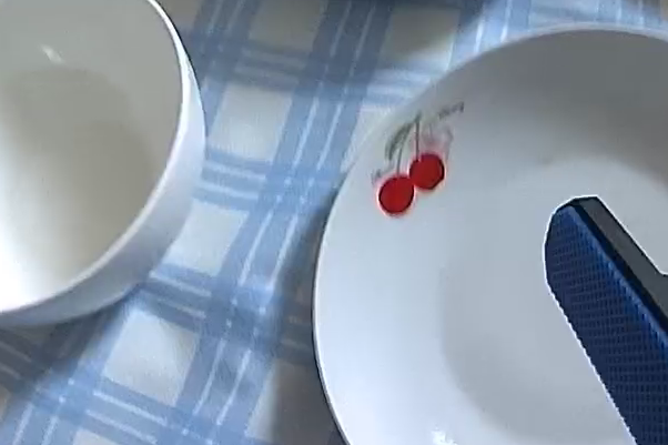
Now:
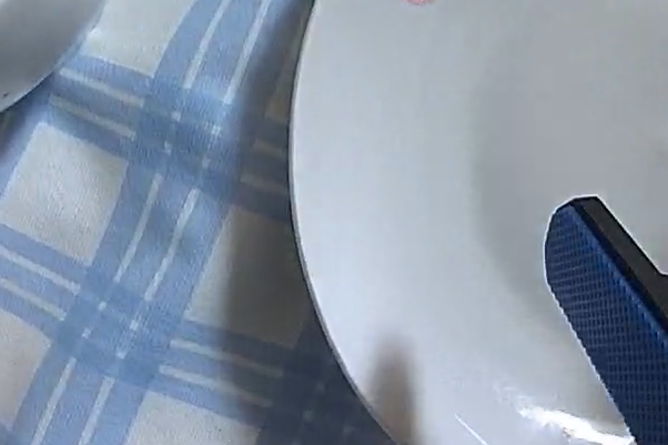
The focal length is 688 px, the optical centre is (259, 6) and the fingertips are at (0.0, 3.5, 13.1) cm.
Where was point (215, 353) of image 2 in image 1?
out of view
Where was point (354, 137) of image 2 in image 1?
[357, 308]
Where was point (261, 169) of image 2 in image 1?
[294, 335]
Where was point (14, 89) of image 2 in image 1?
[121, 289]
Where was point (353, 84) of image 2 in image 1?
[356, 273]
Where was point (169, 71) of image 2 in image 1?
[228, 272]
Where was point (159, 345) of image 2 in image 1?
out of view
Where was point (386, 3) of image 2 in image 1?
[376, 219]
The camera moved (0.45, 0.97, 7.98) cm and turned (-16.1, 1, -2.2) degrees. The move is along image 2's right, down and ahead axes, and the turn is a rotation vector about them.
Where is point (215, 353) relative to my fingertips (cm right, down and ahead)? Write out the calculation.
Match in image 1: out of view, so can't triangulate
Estimated depth ≈ 14.6 cm
Right of the camera ≈ -1.0 cm
Down from the camera ≈ 8.1 cm
Offset = (right, down, depth) − fingertips = (-1.0, 8.1, 14.6) − (0.0, 3.5, 13.1) = (-1.0, 4.6, 1.5) cm
If I closed now, would that point be between the fingertips? no
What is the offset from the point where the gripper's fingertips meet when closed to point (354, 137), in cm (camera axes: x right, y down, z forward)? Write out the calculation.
Match in image 1: (357, 308)
Lens distortion: too large to triangulate
Estimated depth ≈ 14.3 cm
Right of the camera = (x − centre x) × depth ÷ focal length = (354 − 259) × 14.3 ÷ 688 = 2.0 cm
Down from the camera = (y − centre y) × depth ÷ focal length = (137 − 6) × 14.3 ÷ 688 = 2.7 cm
Offset = (right, down, depth) − fingertips = (2.0, 2.7, 14.3) − (0.0, 3.5, 13.1) = (2.0, -0.8, 1.2) cm
If I closed now, would that point be between the fingertips? maybe
